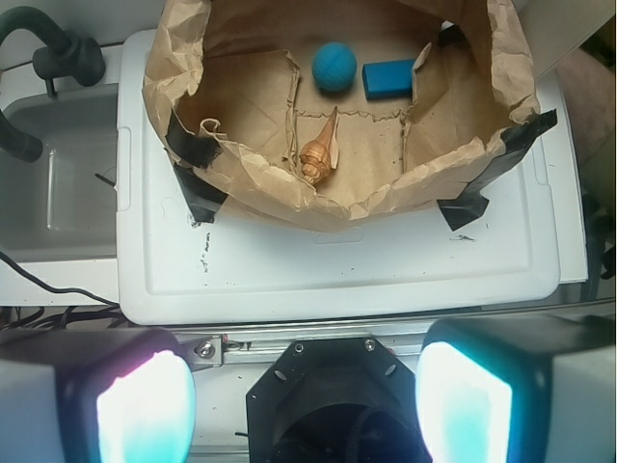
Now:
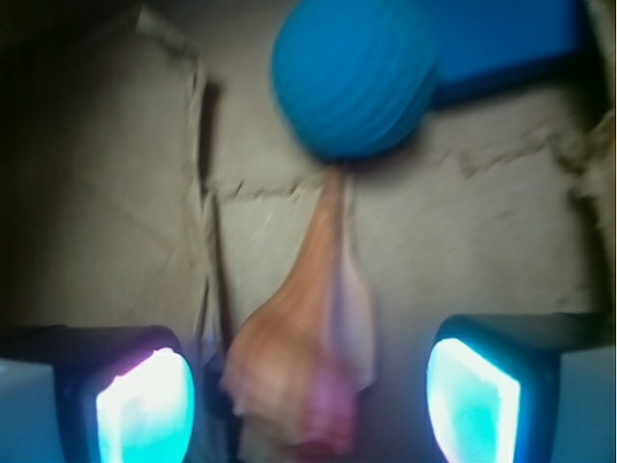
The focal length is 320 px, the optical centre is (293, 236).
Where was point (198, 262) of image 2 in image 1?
[288, 132]
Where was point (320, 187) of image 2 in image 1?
[328, 117]
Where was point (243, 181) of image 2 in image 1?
[305, 111]
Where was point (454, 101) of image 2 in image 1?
[373, 99]
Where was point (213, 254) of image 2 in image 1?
[293, 130]
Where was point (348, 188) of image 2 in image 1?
[337, 118]
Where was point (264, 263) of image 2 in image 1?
[308, 136]
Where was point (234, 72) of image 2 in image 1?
[307, 75]
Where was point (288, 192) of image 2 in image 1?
[318, 117]
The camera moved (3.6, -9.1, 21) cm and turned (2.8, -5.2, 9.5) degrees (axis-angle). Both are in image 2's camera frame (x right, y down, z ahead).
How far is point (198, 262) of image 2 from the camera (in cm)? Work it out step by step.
Match in image 1: (288, 132)
Lens distortion: small
With the camera's turn undone = (288, 132) rotated by (-2.8, 5.2, -9.5) degrees = (301, 149)
Shift in y = 149 - 262 = -113 px
Pixels from centre = 149 - 236 = -87 px
Depth = (focal length * move down - pixels from centre * move ahead) / shift = (320 * (-9.1) - (-87) * 21) / (-113) = (-2912 - (-1827)) / (-113) = -1085 / (-113) = 9.6 cm
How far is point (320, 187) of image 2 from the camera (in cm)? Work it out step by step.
Match in image 1: (328, 117)
Lens distortion: small
With the camera's turn undone = (328, 117) rotated by (-2.8, 5.2, -9.5) degrees = (338, 127)
Shift in y = 127 - 187 = -60 px
Pixels from centre = 127 - 236 = -109 px
Depth = (focal length * move down - pixels from centre * move ahead) / shift = (320 * (-9.1) - (-109) * 21) / (-60) = (-2912 - (-2289)) / (-60) = -623 / (-60) = 10.4 cm
